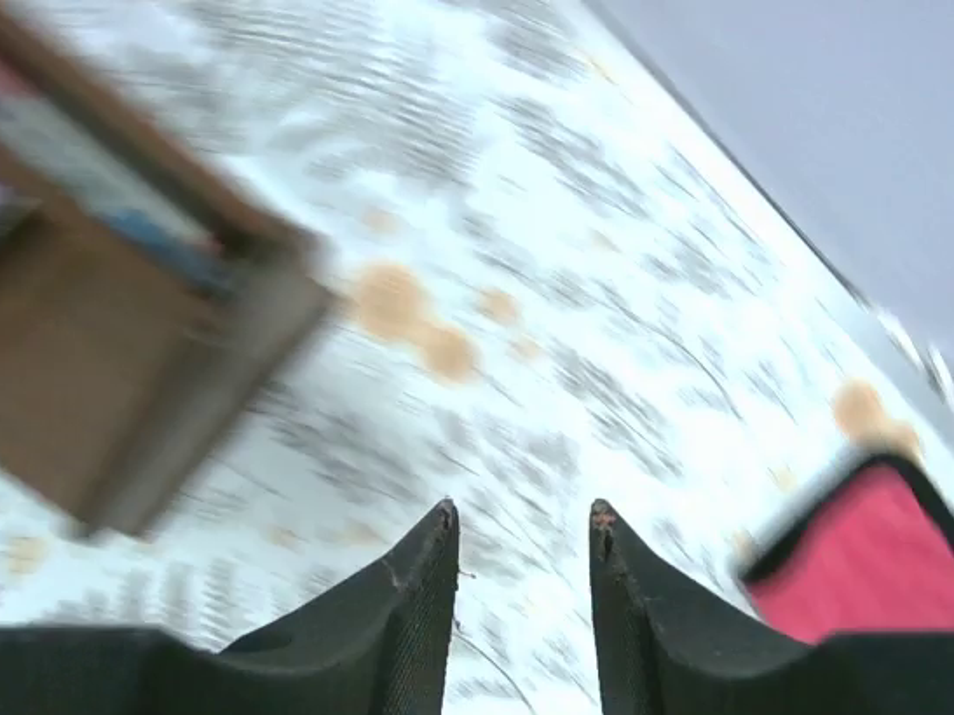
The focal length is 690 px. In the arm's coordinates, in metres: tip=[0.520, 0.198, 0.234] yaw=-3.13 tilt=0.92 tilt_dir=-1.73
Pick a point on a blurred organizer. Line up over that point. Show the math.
Blurred organizer: pixel (110, 349)
Where the gripper would land: (436, 474)
Offset right in the picture ~ -0.124 m
Offset up in the picture ~ 0.048 m
Picture right, in the arm's axes = (cos(yaw), sin(yaw)) = (cos(-3.13), sin(-3.13)) = (-1.000, -0.012)
Picture up, in the arm's axes = (-sin(yaw), cos(yaw)) = (0.012, -1.000)
Move = offset right * picture right + offset up * picture up = -0.124 * (-1.000, -0.012) + 0.048 * (0.012, -1.000) = (0.125, -0.047) m
Target = tip + move = (0.520, 0.198) + (0.125, -0.047) = (0.645, 0.151) m
Length of the move = sqrt(0.125**2 + (-0.047)**2) = 0.134 m
Already lined up (within 0.02 m)? 0.134 >= 0.02, so no
